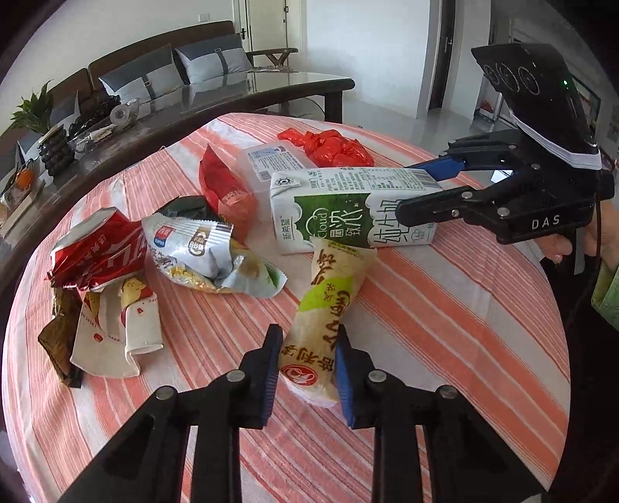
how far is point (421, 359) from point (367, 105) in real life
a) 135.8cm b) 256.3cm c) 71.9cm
b

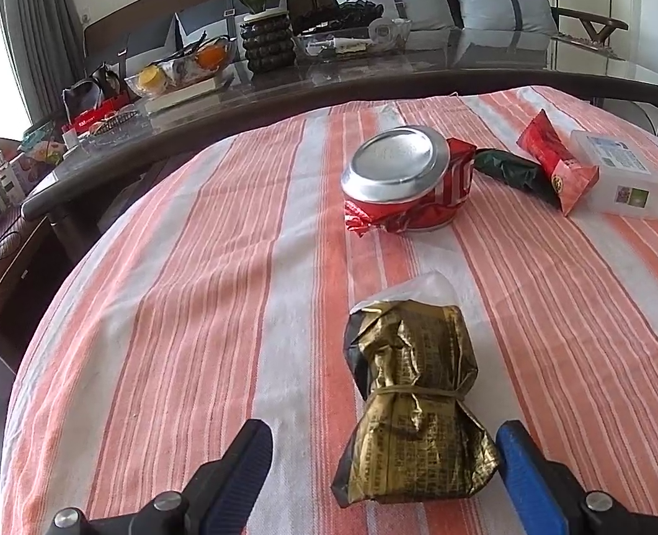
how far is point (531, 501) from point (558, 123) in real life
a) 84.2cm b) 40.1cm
b

